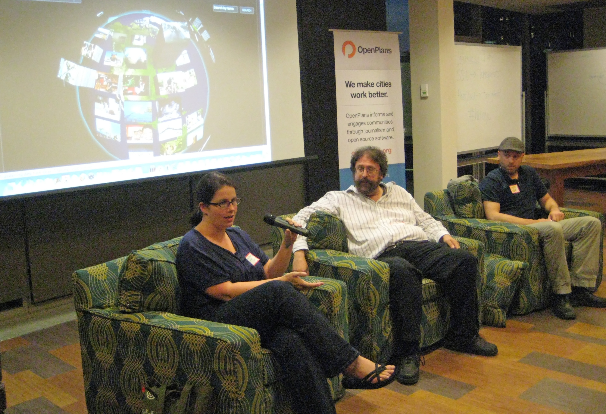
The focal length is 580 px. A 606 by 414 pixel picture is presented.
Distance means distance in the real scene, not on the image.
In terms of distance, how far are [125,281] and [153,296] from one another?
12cm

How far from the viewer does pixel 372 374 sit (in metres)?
2.18

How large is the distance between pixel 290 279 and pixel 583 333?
1.82 m

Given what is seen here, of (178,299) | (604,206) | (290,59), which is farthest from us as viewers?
(604,206)

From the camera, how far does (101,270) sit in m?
2.19

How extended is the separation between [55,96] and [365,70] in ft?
9.15

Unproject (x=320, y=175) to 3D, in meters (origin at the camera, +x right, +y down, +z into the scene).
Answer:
(0.16, -0.29, 5.27)

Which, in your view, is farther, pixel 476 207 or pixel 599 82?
pixel 599 82

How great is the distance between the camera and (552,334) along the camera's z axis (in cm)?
315

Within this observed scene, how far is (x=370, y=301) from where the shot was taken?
2.60m

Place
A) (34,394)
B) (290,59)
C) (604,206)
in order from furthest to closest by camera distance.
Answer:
(604,206) → (290,59) → (34,394)

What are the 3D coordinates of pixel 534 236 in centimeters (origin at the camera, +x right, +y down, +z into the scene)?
(136, 17, 341)

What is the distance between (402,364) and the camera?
2.65 m

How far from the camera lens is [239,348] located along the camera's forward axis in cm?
183

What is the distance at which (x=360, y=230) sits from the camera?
3.01m

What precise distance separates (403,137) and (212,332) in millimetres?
4112

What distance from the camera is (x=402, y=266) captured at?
8.75ft

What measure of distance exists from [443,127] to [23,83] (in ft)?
12.8

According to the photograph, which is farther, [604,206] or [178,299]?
[604,206]

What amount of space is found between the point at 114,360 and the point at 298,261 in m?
0.99

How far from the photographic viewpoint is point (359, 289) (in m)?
2.61

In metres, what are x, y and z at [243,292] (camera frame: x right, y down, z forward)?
(-0.23, 0.32, 2.20)

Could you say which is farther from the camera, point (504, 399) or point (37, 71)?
point (37, 71)
